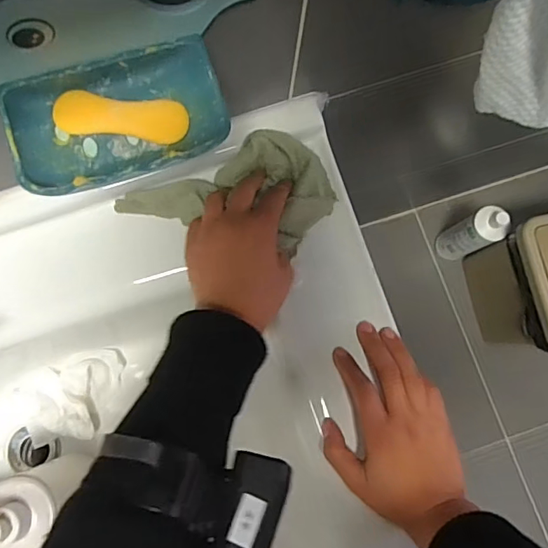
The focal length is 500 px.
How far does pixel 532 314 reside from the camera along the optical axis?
3.216ft

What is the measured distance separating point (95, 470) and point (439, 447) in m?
0.274

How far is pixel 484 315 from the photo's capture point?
126.5cm

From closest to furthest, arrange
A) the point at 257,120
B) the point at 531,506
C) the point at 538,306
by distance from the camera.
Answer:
the point at 257,120
the point at 538,306
the point at 531,506

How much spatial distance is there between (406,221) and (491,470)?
2.114ft

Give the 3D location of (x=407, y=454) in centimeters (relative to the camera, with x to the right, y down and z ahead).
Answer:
(10.5, 14.2, 40.3)

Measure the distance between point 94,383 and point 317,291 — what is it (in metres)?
0.279

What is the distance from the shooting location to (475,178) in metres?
1.278

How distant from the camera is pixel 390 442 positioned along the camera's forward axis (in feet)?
1.329

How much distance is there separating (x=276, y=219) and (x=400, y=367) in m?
0.163

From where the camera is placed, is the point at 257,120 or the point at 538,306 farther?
the point at 538,306

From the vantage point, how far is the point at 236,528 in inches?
10.39

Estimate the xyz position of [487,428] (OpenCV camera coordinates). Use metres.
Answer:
(0.522, 0.378, 1.261)

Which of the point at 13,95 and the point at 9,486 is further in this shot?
the point at 9,486

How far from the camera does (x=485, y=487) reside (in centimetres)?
126.1

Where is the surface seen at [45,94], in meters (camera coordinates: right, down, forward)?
(-0.140, -0.111, 0.295)

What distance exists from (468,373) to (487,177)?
0.494m

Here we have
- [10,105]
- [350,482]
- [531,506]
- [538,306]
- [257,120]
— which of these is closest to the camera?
[10,105]

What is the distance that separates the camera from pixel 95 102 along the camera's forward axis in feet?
0.984

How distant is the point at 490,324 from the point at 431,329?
0.147 m

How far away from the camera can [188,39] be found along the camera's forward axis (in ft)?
0.977

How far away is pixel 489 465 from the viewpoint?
126.0 cm

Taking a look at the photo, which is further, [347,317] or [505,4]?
[347,317]
